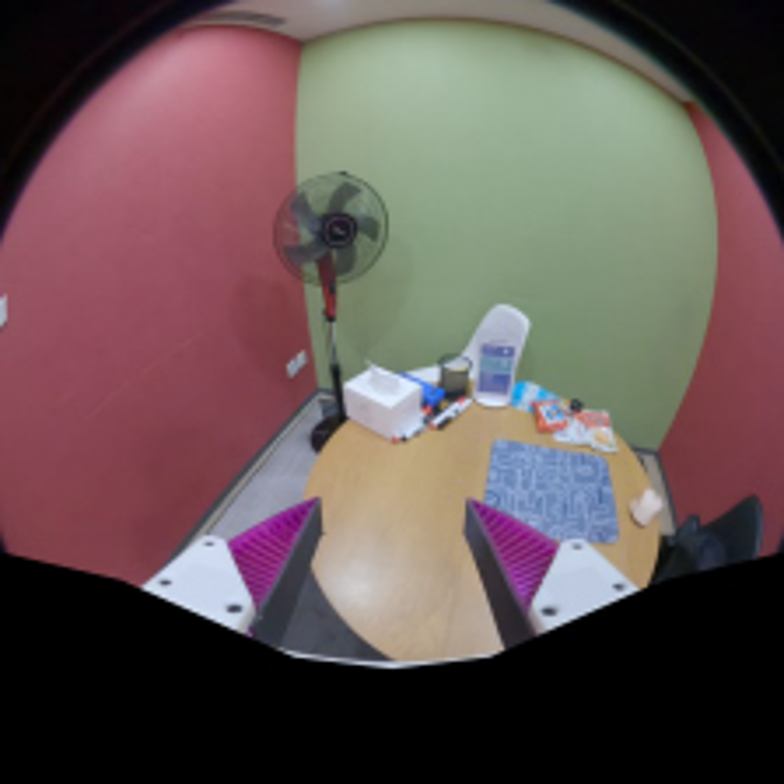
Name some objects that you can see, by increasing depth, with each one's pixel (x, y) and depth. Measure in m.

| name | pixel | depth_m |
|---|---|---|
| blue patterned placemat | [565, 495] | 0.530 |
| white tissue box | [390, 414] | 0.658 |
| red snack packet | [551, 414] | 0.711 |
| red snack packet | [593, 418] | 0.716 |
| white bottle | [495, 383] | 0.768 |
| blue plastic packet | [432, 393] | 0.776 |
| dark cylindrical cup | [456, 369] | 0.828 |
| blue plastic packet | [526, 393] | 0.838 |
| black pedestal fan | [330, 229] | 0.952 |

